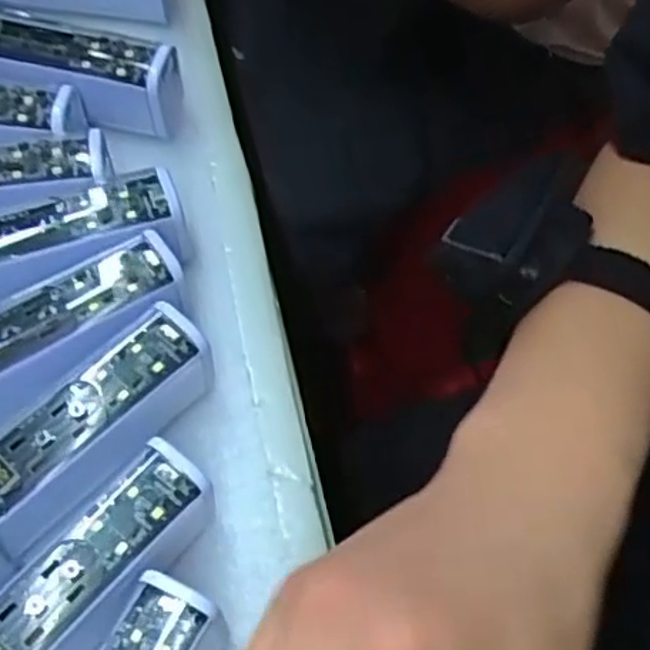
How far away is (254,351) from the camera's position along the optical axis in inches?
13.86

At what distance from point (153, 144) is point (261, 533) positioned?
0.202 m

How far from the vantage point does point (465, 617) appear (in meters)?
0.203

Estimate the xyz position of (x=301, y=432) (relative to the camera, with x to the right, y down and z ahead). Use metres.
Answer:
(-0.009, 0.043, 0.333)

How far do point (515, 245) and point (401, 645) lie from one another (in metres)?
0.164

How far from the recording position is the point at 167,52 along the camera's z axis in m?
0.393

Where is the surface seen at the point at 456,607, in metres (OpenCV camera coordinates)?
(0.033, 0.070, 0.203)

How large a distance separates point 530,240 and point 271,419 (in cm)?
12.1

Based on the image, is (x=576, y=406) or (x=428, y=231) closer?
(x=576, y=406)

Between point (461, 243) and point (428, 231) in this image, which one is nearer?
point (461, 243)

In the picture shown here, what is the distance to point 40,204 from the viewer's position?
351 millimetres

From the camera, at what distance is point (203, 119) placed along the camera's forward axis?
0.435 metres

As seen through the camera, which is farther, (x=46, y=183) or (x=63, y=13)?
(x=63, y=13)

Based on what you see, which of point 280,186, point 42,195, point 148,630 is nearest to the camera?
point 148,630

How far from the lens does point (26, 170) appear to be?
0.363 m

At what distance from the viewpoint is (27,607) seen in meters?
0.259

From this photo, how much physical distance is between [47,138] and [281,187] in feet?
0.729

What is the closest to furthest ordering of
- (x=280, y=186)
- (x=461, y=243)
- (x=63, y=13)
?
1. (x=461, y=243)
2. (x=63, y=13)
3. (x=280, y=186)

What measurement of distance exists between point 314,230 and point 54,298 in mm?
292

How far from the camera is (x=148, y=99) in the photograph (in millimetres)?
395

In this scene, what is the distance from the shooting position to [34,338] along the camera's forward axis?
31.5 cm

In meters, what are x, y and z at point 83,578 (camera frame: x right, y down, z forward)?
(-0.078, 0.082, 0.267)

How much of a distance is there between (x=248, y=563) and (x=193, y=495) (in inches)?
1.48
